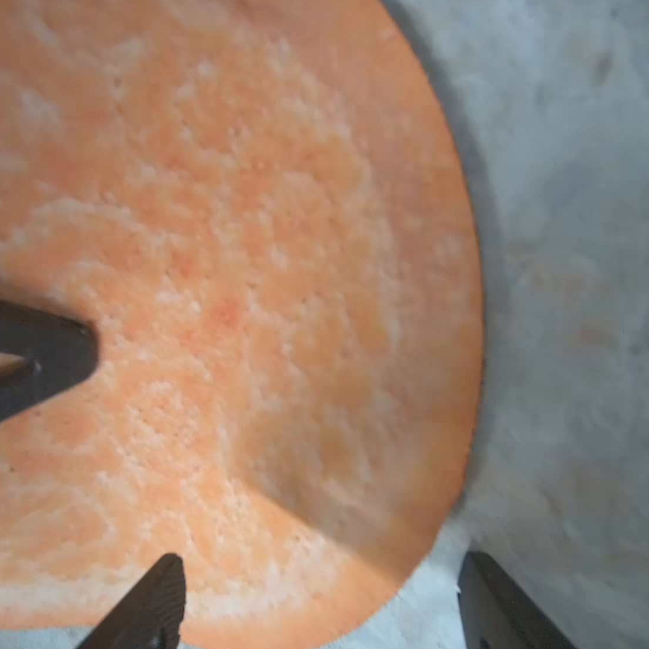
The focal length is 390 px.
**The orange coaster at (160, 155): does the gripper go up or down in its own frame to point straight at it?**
up

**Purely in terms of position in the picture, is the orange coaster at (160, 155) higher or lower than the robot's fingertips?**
higher

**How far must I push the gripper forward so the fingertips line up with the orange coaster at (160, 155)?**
3.8 centimetres

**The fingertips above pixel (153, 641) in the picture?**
yes

